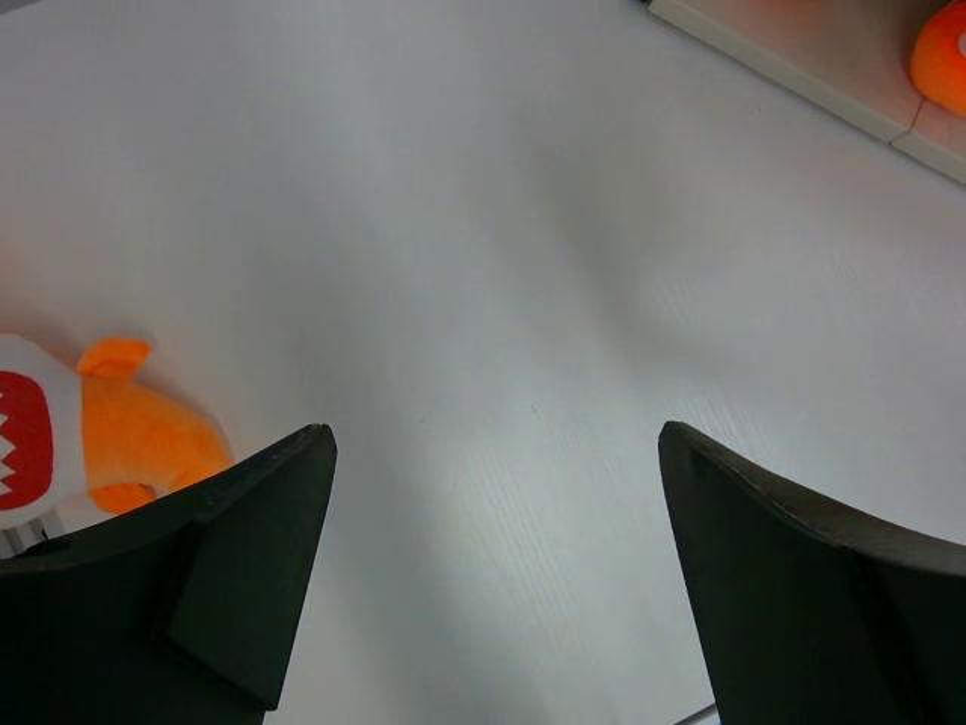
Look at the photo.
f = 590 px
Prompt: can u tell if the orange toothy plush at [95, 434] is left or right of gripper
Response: left

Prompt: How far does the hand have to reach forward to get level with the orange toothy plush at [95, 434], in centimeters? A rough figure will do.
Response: 12 centimeters

